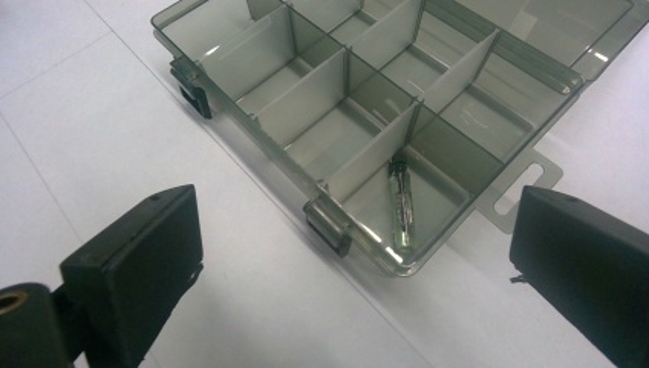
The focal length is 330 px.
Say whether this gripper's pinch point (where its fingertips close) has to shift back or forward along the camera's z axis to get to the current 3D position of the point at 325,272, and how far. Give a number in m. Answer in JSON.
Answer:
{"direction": "forward", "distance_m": 0.057}

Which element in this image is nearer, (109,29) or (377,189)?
(377,189)

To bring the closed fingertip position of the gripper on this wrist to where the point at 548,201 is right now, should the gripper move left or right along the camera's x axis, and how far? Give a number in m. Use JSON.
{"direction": "right", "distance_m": 0.046}

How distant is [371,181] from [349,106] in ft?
0.169

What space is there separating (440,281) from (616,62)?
0.187 m

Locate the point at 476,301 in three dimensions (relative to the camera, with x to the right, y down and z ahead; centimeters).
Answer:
(7.4, 5.7, 16.0)

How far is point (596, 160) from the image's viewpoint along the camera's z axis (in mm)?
186

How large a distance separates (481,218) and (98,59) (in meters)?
0.273

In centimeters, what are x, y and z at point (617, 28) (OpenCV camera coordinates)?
(19.4, -10.3, 21.9)

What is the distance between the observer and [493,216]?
0.458ft

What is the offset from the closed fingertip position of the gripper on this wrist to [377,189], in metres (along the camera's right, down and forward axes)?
(0.021, -0.003, 0.072)

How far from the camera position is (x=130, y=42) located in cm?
24.1

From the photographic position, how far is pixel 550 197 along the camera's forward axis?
0.082 meters

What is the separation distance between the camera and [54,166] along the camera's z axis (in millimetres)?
202

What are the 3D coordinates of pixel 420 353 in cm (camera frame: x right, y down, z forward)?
(4.4, 7.8, 15.3)

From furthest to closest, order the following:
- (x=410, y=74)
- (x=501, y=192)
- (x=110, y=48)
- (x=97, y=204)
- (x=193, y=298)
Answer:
(x=110, y=48)
(x=410, y=74)
(x=97, y=204)
(x=193, y=298)
(x=501, y=192)

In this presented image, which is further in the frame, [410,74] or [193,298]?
[410,74]

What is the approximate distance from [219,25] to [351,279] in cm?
18.2

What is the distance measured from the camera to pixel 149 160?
0.201 meters

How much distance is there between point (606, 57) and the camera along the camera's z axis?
0.211 m

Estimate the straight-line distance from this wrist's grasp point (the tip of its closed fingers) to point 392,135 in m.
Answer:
0.061

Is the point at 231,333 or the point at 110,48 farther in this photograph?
the point at 110,48

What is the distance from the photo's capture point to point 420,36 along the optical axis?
0.742 feet

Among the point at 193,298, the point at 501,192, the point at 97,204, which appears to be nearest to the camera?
the point at 501,192

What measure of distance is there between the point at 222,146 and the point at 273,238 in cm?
6.6

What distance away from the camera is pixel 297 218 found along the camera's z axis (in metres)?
0.181

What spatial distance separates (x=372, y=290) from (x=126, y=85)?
0.208 meters
